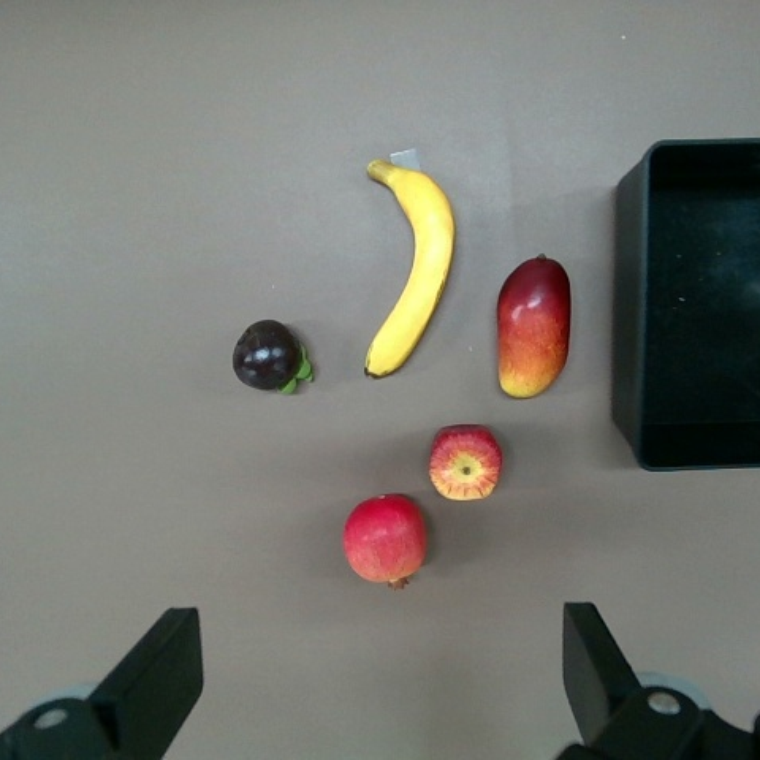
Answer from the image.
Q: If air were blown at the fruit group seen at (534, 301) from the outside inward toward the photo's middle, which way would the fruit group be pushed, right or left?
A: left
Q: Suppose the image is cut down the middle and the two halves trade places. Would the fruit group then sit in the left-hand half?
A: yes
